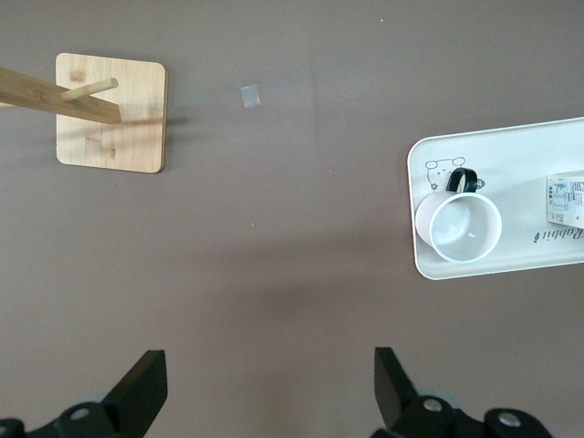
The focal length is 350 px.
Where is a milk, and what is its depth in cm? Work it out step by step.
Location: (568, 199)
Endpoints: (564, 172), (564, 225)
Span in pixels = 225 - 172 = 53 px
Real span: about 7.6 cm
Distance = focal length * real span / span in pixels = 350 * 7.6 / 53 = 50.2 cm
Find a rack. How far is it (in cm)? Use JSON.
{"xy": [111, 112], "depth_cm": 49.2}
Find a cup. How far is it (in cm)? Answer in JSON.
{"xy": [458, 229], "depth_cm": 54.5}
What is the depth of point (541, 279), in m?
0.553
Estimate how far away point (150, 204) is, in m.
0.542
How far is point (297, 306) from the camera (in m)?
0.564
